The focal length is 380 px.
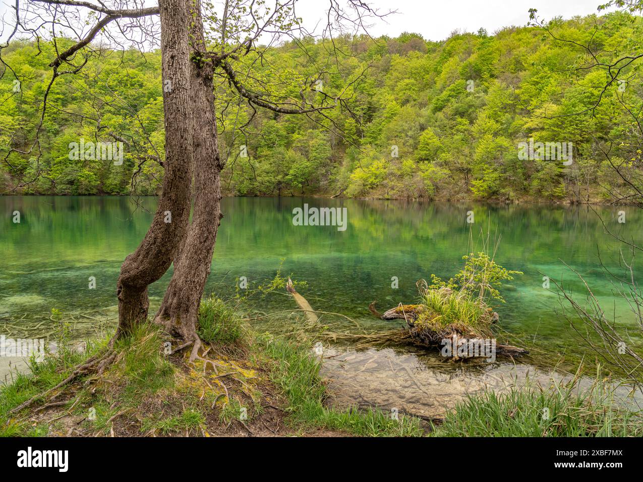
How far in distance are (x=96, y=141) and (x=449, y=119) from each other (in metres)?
75.4

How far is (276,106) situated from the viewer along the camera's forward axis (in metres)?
5.81

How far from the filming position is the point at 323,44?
16.8 ft

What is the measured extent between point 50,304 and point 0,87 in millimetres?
6773

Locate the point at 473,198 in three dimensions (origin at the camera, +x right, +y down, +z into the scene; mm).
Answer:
(24885, -6967, 62612)

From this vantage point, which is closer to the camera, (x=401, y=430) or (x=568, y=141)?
(x=401, y=430)

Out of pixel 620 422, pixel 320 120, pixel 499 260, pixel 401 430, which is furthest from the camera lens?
pixel 499 260

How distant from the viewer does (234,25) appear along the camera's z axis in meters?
5.09

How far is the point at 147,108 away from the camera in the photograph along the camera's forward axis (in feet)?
49.1

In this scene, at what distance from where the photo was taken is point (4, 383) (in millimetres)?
4791

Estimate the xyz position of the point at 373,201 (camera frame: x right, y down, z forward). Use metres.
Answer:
(8.75, -6.58, 64.41)

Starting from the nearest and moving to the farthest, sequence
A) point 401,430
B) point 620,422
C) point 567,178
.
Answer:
point 620,422 → point 401,430 → point 567,178

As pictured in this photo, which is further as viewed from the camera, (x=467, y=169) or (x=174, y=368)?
(x=467, y=169)

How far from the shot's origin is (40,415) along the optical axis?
3.82 m

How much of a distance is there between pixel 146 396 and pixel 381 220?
110 feet

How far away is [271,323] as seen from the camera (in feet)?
29.8

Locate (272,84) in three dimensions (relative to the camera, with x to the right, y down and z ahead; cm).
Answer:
(-72, -230, 561)

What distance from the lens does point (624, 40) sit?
15790mm

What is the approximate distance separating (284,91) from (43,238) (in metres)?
24.0

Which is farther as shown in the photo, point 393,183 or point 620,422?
point 393,183

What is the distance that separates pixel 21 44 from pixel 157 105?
5609 mm

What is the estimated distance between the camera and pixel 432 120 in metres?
72.1

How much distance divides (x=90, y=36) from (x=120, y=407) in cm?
450
